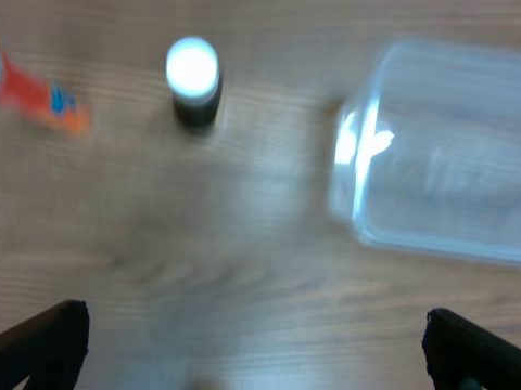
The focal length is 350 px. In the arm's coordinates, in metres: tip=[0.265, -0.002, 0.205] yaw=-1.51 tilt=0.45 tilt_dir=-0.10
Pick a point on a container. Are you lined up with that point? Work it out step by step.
Container: at (467, 172)
Going straight down, the gripper lands at: (235, 230)
Error right in the picture ~ 0.215 m
Error up in the picture ~ 0.054 m
Picture right, in the arm's axes = (cos(yaw), sin(yaw)) = (cos(-1.51), sin(-1.51)) = (0.061, -0.998)
Picture up, in the arm's axes = (-sin(yaw), cos(yaw)) = (0.998, 0.061)
Move = error right * picture right + error up * picture up = 0.215 * (0.061, -0.998) + 0.054 * (0.998, 0.061) = (0.067, -0.211) m
Target = tip + move = (0.265, -0.002) + (0.067, -0.211) = (0.332, -0.213) m
Length of the move = sqrt(0.067**2 + (-0.211)**2) = 0.221 m
Lined up (within 0.02 m)? 0.221 >= 0.02, so no
